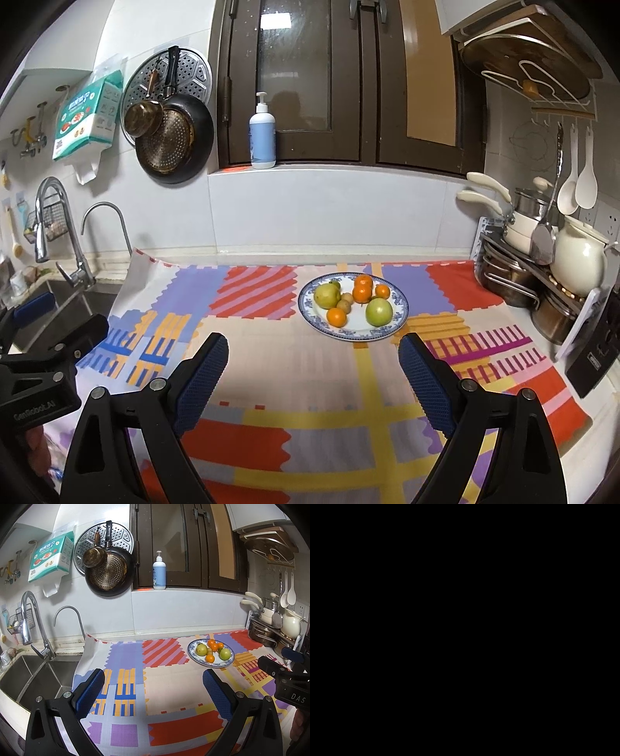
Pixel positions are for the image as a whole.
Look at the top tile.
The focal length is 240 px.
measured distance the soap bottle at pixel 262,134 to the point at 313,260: 32.4 centimeters
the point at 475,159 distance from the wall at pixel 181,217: 83.2 centimeters
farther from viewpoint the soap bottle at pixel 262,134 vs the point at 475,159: The point at 475,159
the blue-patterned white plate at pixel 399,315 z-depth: 41.9 centimeters
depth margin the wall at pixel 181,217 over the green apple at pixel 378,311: 14.2 centimeters
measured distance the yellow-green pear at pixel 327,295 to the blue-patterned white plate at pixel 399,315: 14.2 centimeters
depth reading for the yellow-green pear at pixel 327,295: 43.3 centimeters
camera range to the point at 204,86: 38.3 centimeters
